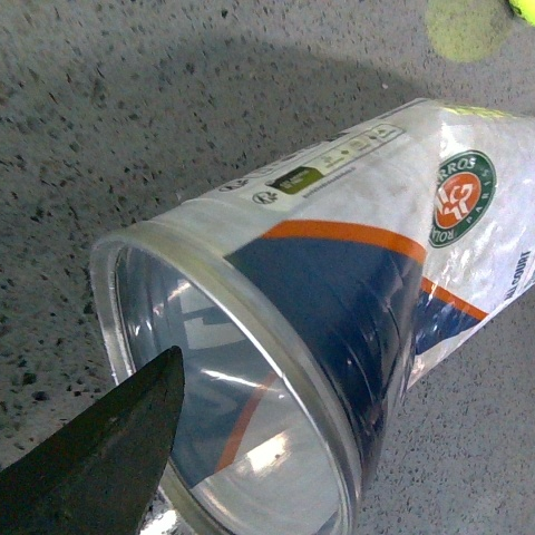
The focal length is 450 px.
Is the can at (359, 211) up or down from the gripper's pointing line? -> up
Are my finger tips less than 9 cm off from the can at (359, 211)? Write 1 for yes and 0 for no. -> 1
